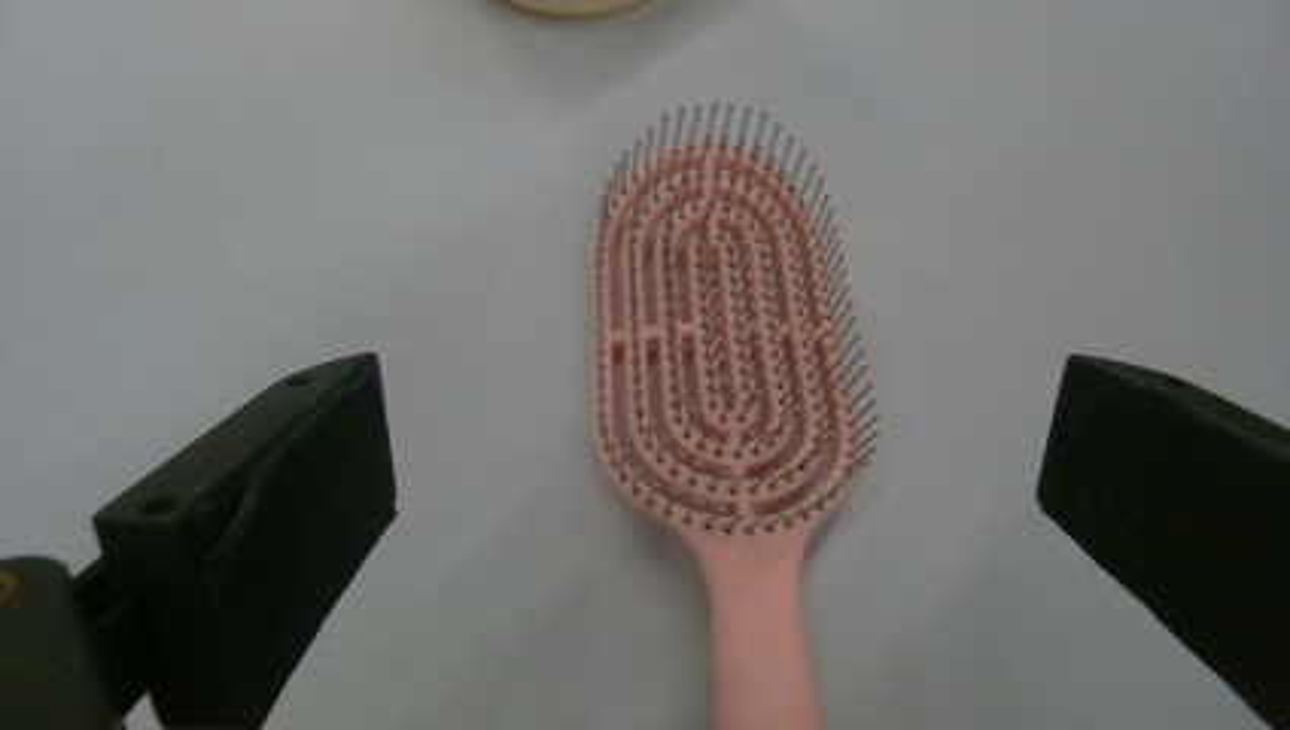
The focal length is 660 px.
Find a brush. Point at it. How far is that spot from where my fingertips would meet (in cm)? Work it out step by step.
Where the fingertips would meet: at (704, 377), depth ≈ 11.2 cm
Brush: at (728, 378), depth ≈ 18.2 cm
Forward = object depth - fingertip depth = 18.2 - 11.2 = 7.0 cm
Right of the fingertips ≈ 1.3 cm
Down from the fingertips ≈ 0.2 cm
Distance = √(forward² + right² + down²) = √(7.0² + 1.3² + 0.2²) = 7.1 cm
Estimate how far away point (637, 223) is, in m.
0.200
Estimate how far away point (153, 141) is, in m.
0.223
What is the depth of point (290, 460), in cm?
6.9
